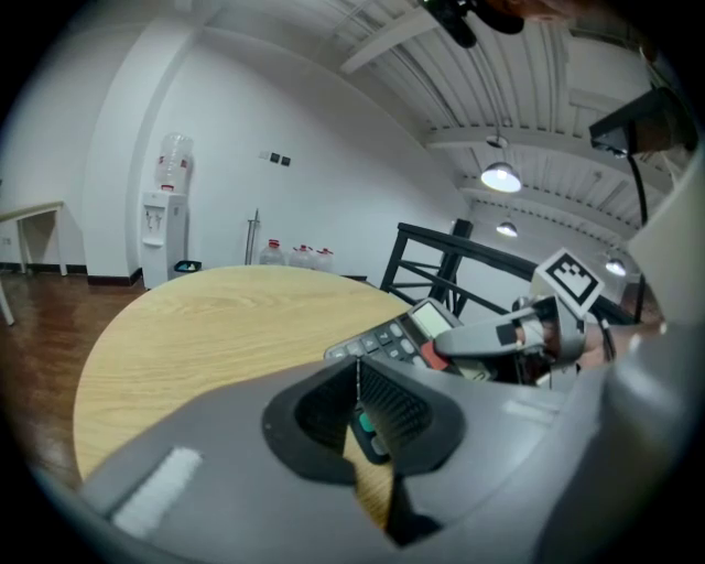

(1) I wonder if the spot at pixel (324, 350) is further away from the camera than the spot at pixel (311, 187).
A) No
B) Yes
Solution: A)
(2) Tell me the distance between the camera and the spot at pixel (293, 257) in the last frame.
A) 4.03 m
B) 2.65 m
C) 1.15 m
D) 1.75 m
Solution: D)
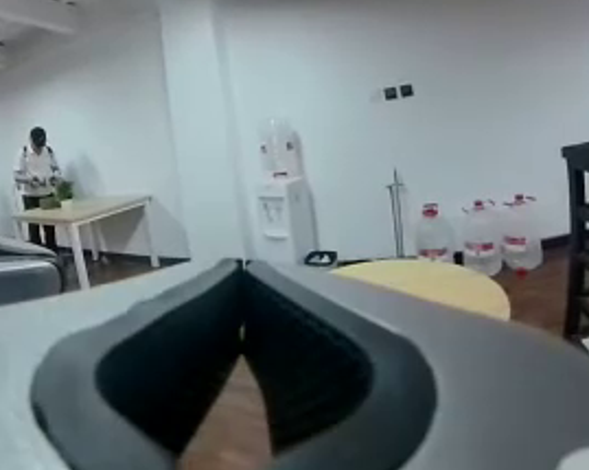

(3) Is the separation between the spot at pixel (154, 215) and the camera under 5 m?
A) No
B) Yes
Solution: B)
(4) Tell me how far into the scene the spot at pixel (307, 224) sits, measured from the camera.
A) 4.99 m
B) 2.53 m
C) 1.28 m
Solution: B)
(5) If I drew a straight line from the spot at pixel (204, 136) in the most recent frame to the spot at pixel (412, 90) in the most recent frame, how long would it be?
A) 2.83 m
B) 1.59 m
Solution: B)
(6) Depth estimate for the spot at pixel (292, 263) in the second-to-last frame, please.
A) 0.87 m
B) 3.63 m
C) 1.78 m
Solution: C)
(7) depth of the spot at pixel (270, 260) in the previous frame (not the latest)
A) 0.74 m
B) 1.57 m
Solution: B)
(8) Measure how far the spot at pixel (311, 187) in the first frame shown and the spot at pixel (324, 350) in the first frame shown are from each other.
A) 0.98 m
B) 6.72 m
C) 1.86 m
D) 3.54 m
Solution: C)
